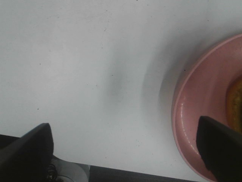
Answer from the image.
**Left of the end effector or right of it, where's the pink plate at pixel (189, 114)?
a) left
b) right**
b) right

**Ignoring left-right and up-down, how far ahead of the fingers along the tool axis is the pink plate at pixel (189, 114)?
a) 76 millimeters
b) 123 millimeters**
b) 123 millimeters

